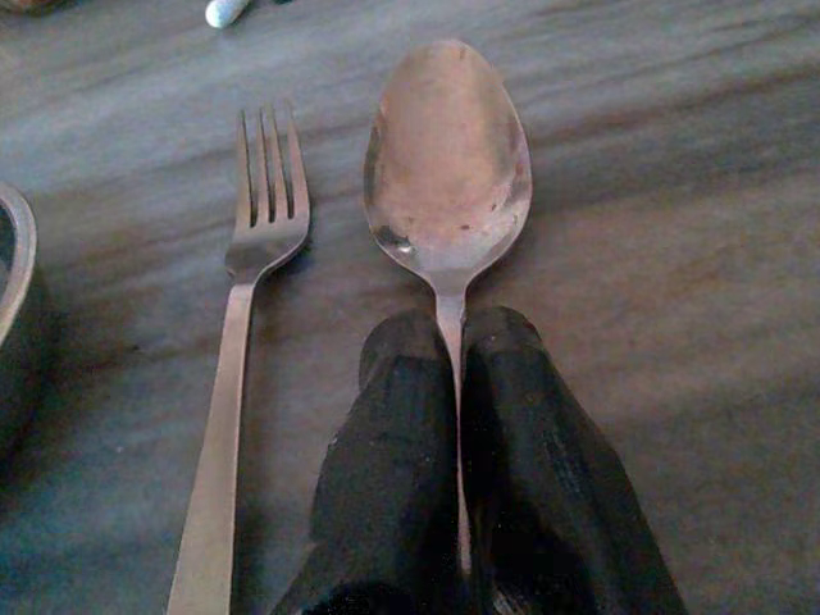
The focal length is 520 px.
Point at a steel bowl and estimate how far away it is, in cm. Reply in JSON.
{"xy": [27, 329], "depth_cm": 10.9}
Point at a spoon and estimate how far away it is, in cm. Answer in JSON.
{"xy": [449, 180], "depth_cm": 12.4}
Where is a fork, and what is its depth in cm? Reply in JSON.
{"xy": [272, 229], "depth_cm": 13.6}
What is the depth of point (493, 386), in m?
0.078
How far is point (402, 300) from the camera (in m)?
0.117
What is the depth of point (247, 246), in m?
0.133
